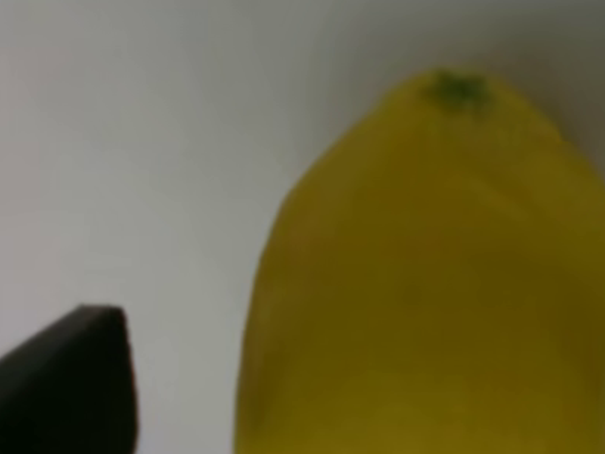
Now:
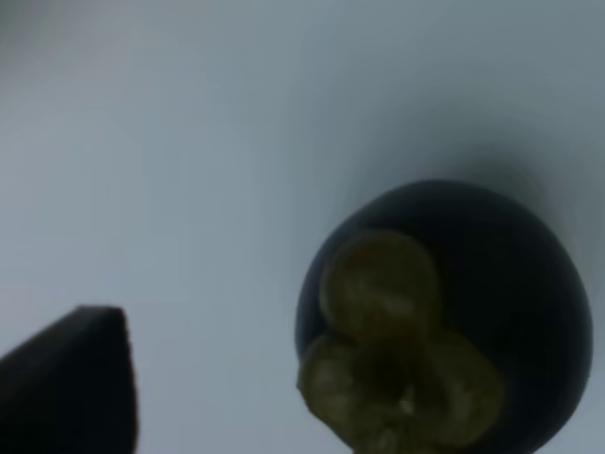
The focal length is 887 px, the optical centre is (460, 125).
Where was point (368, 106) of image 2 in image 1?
out of view
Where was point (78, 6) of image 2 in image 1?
out of view
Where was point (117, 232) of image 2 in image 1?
out of view
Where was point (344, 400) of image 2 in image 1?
out of view
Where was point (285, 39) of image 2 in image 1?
out of view
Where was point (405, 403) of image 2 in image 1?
out of view
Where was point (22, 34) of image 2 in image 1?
out of view
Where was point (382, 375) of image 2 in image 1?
out of view
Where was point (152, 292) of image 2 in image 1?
out of view
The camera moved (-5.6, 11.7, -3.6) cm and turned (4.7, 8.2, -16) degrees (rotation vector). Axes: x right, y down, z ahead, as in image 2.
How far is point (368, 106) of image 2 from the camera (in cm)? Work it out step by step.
Same point in image 1: out of view, so can't triangulate
Depth ~ 21.5 cm
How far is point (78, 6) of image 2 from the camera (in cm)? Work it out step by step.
Same point in image 1: out of view, so can't triangulate
Depth ~ 21.1 cm
